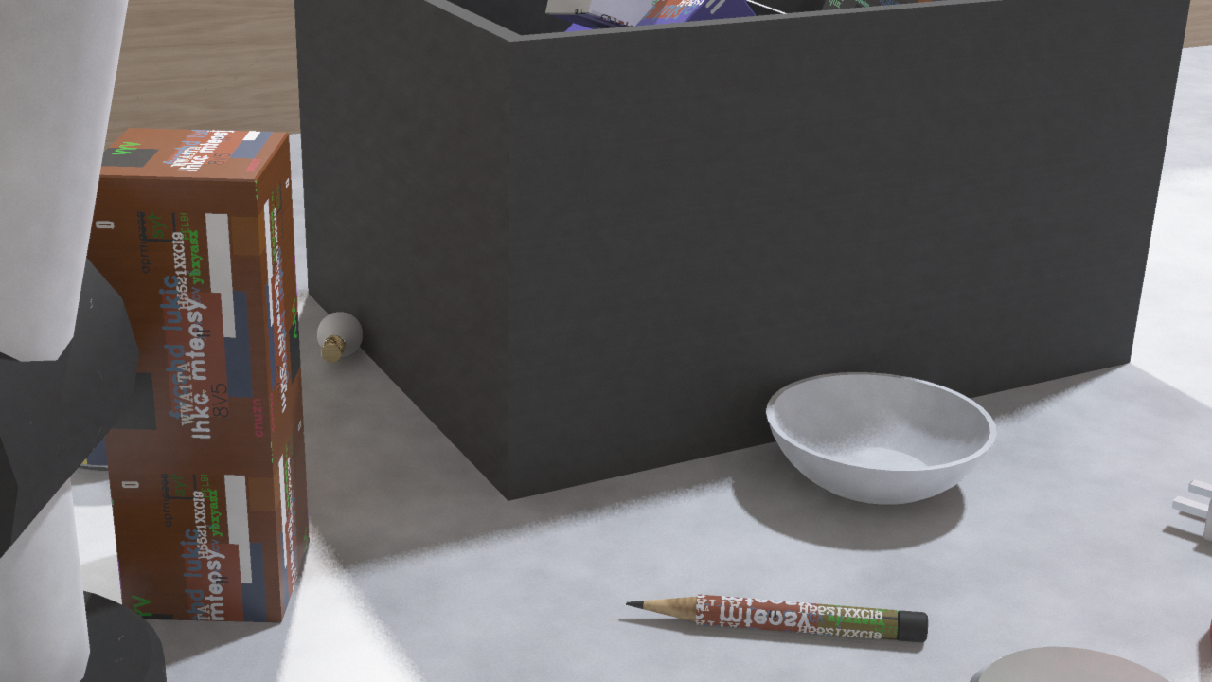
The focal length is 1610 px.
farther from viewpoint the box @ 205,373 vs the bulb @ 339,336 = The bulb
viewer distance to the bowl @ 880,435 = 82.5 cm
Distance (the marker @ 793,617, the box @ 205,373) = 25.6 cm
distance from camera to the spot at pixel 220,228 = 59.7 cm
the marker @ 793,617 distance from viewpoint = 66.1 cm
